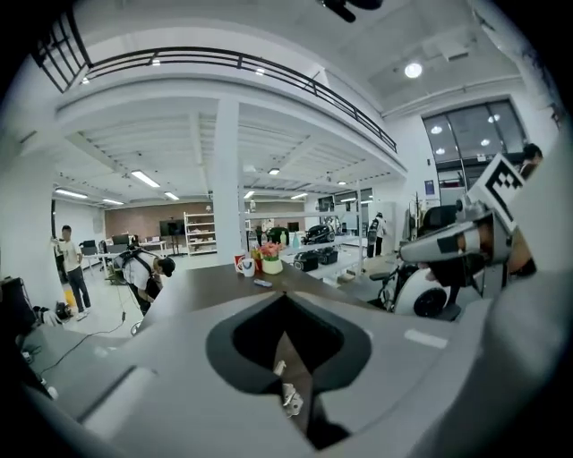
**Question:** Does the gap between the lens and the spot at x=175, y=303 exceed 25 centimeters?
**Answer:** Yep

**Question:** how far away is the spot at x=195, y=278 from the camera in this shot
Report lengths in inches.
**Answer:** The spot at x=195, y=278 has a depth from the camera of 27.1 inches.

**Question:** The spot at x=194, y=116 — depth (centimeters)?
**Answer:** Relative to the camera, the spot at x=194, y=116 sits at a depth of 113.2 centimeters.

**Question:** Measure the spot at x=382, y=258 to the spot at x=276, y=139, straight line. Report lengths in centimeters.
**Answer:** The distance of the spot at x=382, y=258 from the spot at x=276, y=139 is about 413.9 centimeters.

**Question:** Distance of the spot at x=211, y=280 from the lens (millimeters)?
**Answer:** From where the picture was taken, the spot at x=211, y=280 is about 683 millimeters away.

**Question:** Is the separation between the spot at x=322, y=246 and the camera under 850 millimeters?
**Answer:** Nope

